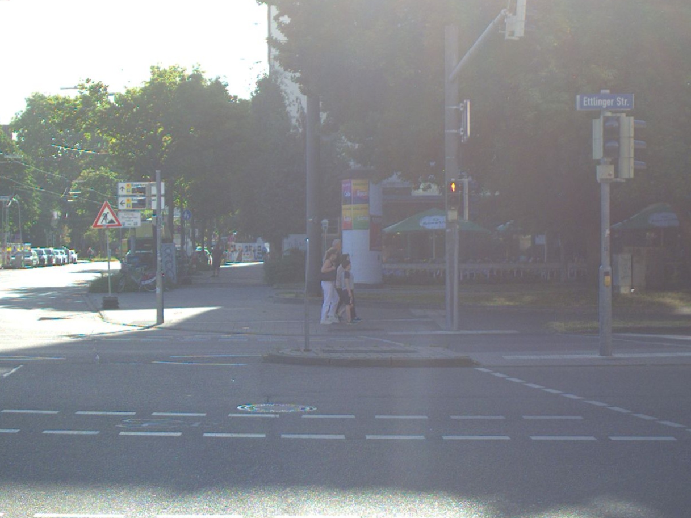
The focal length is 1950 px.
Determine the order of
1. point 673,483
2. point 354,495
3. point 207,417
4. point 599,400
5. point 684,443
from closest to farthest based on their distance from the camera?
point 354,495 < point 673,483 < point 684,443 < point 207,417 < point 599,400

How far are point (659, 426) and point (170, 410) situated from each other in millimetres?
4604

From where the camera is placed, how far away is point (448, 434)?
666 inches

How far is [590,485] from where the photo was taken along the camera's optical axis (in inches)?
530

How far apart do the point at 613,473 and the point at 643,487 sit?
2.48ft

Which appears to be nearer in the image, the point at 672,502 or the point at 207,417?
the point at 672,502

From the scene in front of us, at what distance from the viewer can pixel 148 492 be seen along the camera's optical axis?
41.7 ft

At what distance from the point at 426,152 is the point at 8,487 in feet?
113

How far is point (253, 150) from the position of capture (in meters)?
75.7

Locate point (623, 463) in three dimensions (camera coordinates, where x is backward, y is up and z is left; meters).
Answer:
(-14.90, -1.55, -2.13)

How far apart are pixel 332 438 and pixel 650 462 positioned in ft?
9.34

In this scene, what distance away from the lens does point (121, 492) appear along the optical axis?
12630 millimetres

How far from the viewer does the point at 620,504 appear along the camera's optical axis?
494 inches

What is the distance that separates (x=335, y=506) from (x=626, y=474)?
9.87 ft

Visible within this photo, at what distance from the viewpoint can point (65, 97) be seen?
7906 cm

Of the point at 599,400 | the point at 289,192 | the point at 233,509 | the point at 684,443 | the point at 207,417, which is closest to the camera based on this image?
the point at 233,509

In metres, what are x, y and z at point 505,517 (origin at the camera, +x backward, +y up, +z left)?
(-11.75, -1.55, -0.97)

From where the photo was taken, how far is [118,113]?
7590 cm

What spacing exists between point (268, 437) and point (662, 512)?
493 cm

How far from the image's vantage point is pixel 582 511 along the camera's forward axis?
12.3 metres

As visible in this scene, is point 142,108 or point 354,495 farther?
point 142,108

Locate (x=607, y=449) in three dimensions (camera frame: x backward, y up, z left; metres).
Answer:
(-15.89, -1.54, -2.13)

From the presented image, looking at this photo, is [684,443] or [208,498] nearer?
[208,498]
